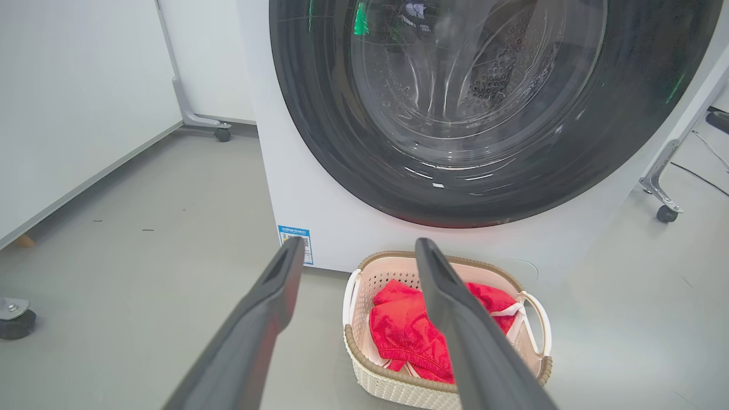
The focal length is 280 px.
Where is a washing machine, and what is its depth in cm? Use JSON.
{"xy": [469, 120], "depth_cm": 40.5}
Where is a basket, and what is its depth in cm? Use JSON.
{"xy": [396, 386], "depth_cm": 34.7}
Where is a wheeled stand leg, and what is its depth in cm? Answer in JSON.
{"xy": [669, 211], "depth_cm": 87.8}
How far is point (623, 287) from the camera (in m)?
0.665
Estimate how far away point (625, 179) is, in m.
0.393
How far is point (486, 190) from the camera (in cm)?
39.9
